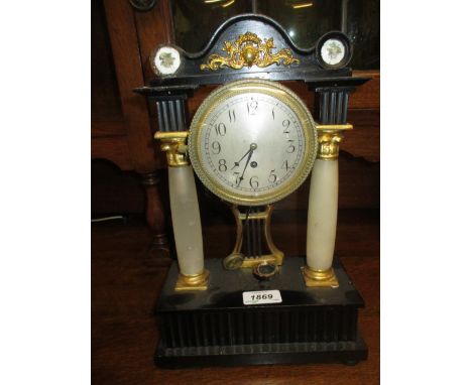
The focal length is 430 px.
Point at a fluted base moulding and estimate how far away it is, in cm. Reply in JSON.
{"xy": [260, 319], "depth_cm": 56.5}
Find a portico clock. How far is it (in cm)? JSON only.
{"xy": [255, 177], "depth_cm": 55.0}
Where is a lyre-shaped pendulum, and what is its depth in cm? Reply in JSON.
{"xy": [254, 242], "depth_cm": 61.6}
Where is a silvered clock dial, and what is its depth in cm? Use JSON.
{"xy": [252, 142], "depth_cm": 53.6}
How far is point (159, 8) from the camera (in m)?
0.668
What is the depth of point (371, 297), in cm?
68.8
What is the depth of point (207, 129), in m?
0.529
